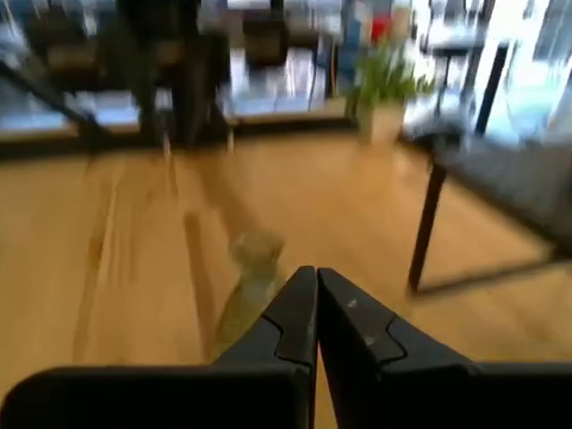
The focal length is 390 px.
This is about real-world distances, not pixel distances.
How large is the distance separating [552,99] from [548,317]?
467.4cm

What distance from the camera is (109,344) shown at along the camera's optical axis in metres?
0.303

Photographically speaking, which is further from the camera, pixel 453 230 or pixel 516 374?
pixel 453 230

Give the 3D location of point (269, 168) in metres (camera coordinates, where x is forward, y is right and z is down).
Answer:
(0.590, -0.025, -0.070)

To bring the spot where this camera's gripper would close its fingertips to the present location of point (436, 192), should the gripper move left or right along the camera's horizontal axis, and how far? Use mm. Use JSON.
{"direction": "right", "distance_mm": 107}

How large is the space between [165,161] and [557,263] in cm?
53.6

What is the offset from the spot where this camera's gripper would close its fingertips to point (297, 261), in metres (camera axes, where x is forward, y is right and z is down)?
(0.290, 0.001, 0.030)

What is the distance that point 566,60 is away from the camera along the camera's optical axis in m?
4.509

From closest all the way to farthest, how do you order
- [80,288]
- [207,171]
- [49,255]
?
[80,288]
[49,255]
[207,171]

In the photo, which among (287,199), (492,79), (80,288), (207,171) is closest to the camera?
(80,288)

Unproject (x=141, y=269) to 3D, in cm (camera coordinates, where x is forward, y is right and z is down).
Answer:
(38.4, -14.4, 5.5)

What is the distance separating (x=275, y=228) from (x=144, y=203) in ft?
0.583

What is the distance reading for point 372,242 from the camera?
431 millimetres

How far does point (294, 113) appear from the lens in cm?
74.5

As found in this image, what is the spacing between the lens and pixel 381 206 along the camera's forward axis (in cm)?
49.9

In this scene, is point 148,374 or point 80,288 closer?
point 148,374

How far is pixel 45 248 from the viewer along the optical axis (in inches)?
16.11

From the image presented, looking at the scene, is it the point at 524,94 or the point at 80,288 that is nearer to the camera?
the point at 80,288

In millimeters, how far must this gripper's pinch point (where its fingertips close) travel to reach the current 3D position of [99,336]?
271

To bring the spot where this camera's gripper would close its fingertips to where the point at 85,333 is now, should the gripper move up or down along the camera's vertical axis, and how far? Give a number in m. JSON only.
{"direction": "down", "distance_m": 0.078}

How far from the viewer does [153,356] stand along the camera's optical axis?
29.5 centimetres

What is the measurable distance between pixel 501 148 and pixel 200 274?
29.0cm

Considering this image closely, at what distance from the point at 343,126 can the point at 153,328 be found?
543 mm

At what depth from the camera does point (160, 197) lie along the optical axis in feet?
1.675

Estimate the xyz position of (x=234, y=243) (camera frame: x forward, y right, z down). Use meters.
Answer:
(0.424, -0.057, 0.032)

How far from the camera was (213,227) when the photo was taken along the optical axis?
0.452m

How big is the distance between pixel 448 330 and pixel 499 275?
0.105 metres
